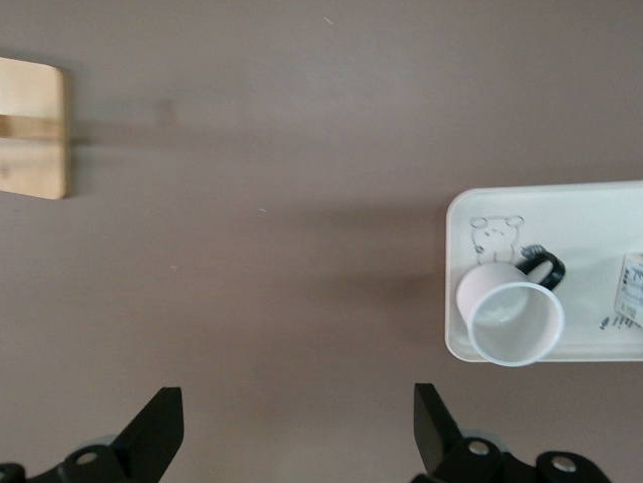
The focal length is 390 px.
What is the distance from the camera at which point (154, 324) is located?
54.2 cm

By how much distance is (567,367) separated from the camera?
1.610 feet

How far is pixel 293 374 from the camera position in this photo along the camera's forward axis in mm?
536

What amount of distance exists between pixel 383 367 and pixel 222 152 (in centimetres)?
34.3

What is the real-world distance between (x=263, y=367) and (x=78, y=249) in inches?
11.65

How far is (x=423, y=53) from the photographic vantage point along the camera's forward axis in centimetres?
42.3

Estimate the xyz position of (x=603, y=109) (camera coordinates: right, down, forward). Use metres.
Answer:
(0.302, -0.142, 0.415)

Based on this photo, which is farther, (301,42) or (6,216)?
(6,216)

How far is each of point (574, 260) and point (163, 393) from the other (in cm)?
47.7

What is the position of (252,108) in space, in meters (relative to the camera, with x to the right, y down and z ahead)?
(-0.081, -0.155, 0.458)

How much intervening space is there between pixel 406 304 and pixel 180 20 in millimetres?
426

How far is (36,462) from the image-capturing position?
629 millimetres

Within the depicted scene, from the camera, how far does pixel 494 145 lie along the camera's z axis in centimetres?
43.7

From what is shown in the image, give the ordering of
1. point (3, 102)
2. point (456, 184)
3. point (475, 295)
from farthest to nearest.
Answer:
point (3, 102), point (456, 184), point (475, 295)

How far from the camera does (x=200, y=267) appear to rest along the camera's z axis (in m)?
0.51

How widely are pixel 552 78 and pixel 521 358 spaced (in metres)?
0.30

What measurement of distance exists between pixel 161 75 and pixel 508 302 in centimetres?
49.5

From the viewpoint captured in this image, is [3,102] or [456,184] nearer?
[456,184]

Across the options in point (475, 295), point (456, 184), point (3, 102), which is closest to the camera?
point (475, 295)

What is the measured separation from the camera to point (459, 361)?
0.51 meters

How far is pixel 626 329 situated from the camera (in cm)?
47.0

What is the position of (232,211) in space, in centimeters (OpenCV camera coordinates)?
(-11.0, -3.7, 49.0)

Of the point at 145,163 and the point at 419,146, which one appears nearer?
the point at 419,146
